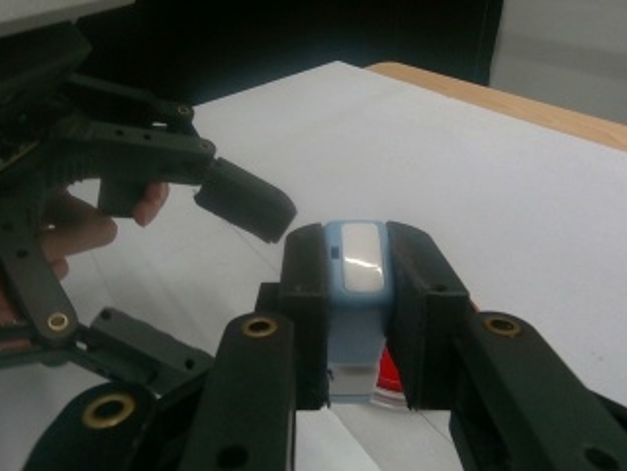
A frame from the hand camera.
Along the camera's viewing axis, pixel 375,403 is 7.7 inches out.
The range from the camera to pixel 614,104 is 55.3 inches.
From the look of it, pixel 573,440 is 1.9 inches from the camera.
Of the two, pixel 69,240 and pixel 598,32, the farther is pixel 598,32.
Pixel 126,348 lies at roughly 4.6 inches from the camera.
The scene depth at pixel 551,358 is 2.4 inches.
Between pixel 614,104 and pixel 69,240, the distance is 67.2 inches.
From pixel 598,32 to pixel 126,348 it is 66.7 inches.
